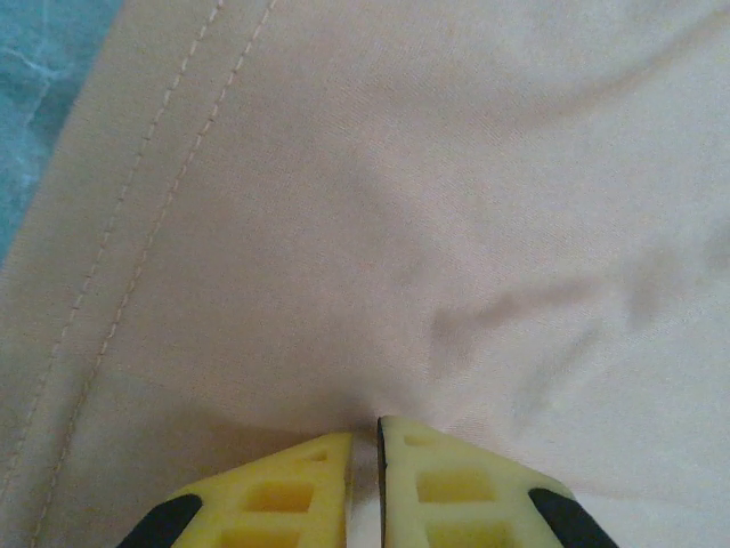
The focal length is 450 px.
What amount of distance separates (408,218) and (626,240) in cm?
6.9

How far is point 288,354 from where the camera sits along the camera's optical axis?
0.09 metres

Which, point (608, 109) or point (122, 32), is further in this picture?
point (608, 109)

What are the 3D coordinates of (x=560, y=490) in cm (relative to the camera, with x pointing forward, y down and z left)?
(6.1, 2.9, -2.8)

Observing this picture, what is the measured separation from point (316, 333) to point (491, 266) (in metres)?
0.04

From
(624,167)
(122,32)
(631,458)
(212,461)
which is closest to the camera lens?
(122,32)

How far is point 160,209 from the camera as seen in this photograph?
75mm

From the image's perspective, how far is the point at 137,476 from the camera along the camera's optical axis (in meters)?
0.09

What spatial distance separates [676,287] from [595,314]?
0.111 ft

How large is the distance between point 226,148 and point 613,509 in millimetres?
158

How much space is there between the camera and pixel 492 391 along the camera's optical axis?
0.379ft

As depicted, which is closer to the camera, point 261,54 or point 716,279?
point 261,54

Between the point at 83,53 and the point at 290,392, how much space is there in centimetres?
6.9

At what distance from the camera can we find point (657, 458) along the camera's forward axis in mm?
146

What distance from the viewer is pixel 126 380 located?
7.8 centimetres

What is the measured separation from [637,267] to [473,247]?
0.06 m

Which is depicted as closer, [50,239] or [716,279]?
[50,239]

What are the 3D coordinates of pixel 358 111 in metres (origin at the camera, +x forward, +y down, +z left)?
(0.084, -0.031, 0.000)

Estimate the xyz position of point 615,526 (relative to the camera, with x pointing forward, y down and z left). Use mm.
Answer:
(146, 82, -84)

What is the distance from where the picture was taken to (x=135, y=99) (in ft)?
0.23

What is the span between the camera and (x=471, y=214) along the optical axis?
0.10 m

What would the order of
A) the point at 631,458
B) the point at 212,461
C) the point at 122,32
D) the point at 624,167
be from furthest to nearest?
the point at 631,458 > the point at 624,167 > the point at 212,461 > the point at 122,32

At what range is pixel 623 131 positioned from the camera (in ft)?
0.37
